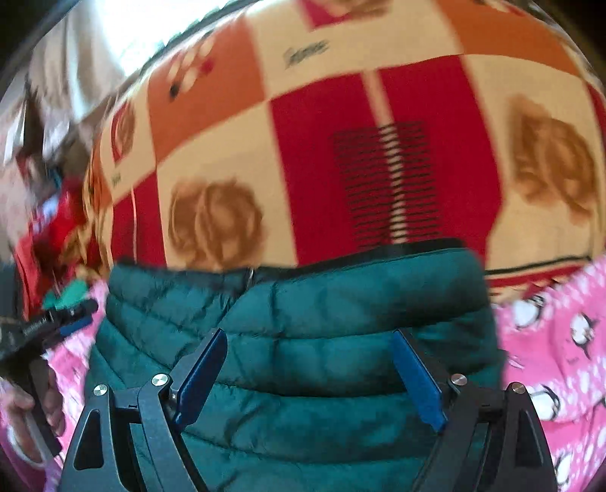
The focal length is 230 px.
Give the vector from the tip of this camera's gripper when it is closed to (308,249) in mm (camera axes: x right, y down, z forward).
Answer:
(2, -58, 148)

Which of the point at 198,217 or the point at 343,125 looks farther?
the point at 198,217

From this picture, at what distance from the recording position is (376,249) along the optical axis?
24.9 cm

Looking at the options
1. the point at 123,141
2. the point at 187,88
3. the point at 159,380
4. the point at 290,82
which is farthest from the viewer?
the point at 123,141

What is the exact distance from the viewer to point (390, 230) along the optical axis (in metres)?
0.24

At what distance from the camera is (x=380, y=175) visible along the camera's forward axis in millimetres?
230

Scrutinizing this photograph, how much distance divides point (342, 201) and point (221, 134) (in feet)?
0.65

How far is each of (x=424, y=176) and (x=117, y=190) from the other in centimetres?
65.3

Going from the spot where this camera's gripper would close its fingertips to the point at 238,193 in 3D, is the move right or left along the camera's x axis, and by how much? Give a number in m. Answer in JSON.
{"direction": "left", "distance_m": 0.091}

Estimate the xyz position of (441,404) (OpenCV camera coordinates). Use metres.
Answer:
(0.048, 0.048, 0.062)

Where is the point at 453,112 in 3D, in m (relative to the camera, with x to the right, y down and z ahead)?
(0.165, -0.172, 0.177)

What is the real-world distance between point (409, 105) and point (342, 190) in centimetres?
13.3

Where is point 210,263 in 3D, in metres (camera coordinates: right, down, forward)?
(-0.145, -0.007, 0.337)

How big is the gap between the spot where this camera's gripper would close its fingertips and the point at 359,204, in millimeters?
168

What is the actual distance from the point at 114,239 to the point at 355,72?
0.64m

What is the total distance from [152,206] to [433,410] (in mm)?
500

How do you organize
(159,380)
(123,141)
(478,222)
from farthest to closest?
(123,141) > (478,222) > (159,380)

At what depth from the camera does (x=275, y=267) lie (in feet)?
0.94

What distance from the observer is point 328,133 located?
9.22 inches

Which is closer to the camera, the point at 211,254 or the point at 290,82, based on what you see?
the point at 290,82

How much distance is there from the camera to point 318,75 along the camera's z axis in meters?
0.21

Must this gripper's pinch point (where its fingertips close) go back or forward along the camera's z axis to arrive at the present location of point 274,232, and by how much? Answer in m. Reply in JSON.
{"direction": "forward", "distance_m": 0.159}

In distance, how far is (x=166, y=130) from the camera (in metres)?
0.31

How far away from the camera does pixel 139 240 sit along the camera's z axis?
1.370 feet

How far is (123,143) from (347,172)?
1.689ft

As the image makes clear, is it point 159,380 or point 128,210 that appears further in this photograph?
point 128,210

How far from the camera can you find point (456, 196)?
0.676 ft
